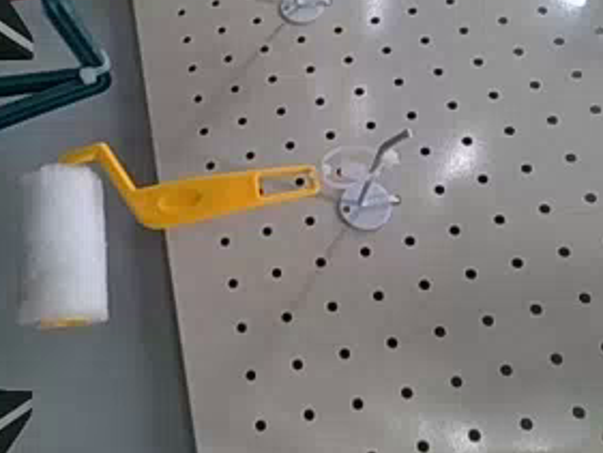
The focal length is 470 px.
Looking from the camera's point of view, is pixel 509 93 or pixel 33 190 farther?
pixel 509 93

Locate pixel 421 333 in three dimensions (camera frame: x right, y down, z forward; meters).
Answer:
(0.071, 0.064, 0.285)

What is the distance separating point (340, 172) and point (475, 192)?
88mm

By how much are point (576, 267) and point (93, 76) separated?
30.4cm

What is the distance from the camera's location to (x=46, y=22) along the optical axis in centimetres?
41.4

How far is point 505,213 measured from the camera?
307 mm

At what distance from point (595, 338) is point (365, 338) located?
0.425ft

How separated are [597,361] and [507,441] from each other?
2.73 inches

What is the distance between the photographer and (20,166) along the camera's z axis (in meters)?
0.367

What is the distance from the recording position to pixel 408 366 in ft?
0.916

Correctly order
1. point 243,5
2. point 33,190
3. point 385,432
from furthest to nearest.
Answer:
point 243,5, point 385,432, point 33,190

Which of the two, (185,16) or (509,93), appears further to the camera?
(185,16)

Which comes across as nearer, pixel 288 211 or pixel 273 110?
pixel 288 211

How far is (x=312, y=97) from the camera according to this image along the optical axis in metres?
0.340

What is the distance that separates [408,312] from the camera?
0.289m

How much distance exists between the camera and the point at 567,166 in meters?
0.316

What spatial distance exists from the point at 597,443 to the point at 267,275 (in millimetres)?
203

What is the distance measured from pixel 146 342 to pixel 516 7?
363 millimetres

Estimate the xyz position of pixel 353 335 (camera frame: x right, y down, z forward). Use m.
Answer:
(0.030, 0.066, 0.285)

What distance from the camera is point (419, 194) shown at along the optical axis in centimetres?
31.3

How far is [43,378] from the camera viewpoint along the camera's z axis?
0.311 metres

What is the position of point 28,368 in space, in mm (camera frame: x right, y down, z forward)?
(-195, 102, 314)

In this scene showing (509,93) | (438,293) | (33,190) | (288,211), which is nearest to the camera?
(33,190)
